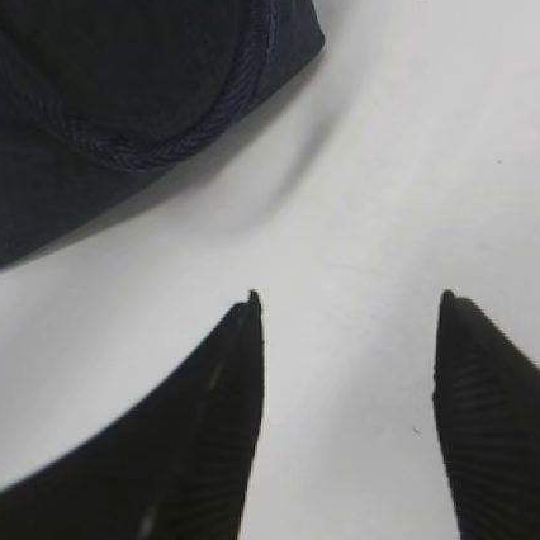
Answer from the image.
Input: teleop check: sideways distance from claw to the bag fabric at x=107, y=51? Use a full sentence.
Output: The side offset from the fingertips to the bag fabric at x=107, y=51 works out to 8.0 cm left.
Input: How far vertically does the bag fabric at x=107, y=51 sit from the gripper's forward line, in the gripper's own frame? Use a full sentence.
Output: The gripper's vertical error to the bag fabric at x=107, y=51, expressed in its own frame, is 3.5 cm up.
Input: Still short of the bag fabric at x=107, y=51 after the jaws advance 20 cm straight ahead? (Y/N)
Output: N
